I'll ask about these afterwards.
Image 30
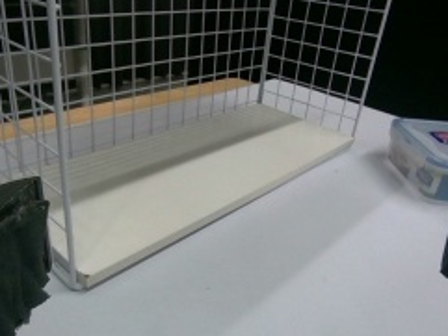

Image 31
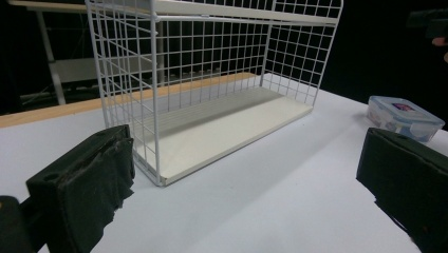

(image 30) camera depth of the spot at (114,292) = 0.266 metres
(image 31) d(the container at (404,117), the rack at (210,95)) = 0.393 metres
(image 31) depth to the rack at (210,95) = 0.542 metres
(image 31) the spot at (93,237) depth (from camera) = 0.066 metres
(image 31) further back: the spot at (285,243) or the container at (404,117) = the container at (404,117)
